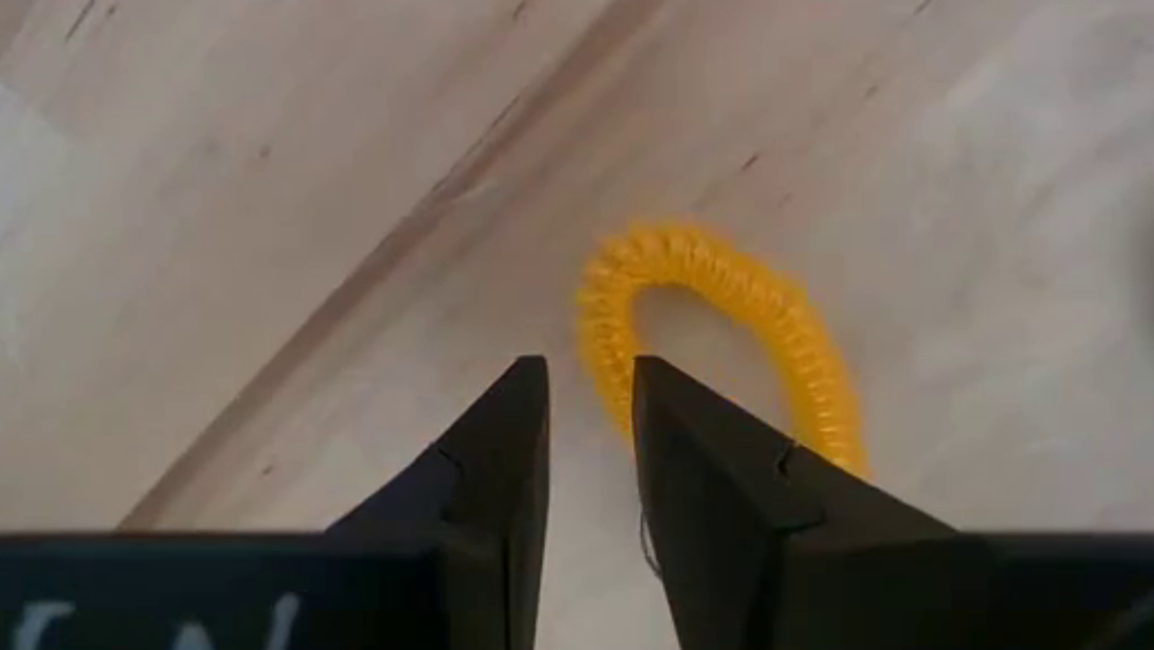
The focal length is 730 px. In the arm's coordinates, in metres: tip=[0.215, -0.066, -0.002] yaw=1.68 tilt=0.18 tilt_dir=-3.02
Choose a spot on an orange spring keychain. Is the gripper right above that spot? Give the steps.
Orange spring keychain: pixel (724, 342)
Going straight down, the gripper lands at: (589, 370)
Error right in the image ~ 0.023 m
Error up in the image ~ 0.005 m
Image right, in the arm's axes = (cos(yaw), sin(yaw)) = (cos(1.68), sin(1.68)) = (-0.109, 0.994)
Image up, in the arm's axes = (-sin(yaw), cos(yaw)) = (-0.994, -0.109)
Move = error right * image right + error up * image up = 0.023 * (-0.109, 0.994) + 0.005 * (-0.994, -0.109) = (-0.007, 0.022) m
New position = tip + move = (0.215, -0.066) + (-0.007, 0.022) = (0.208, -0.044) m
Distance to move = sqrt((-0.007)**2 + 0.022**2) = 0.023 m
Lined up (within 0.02 m)? 0.023 >= 0.02, so no
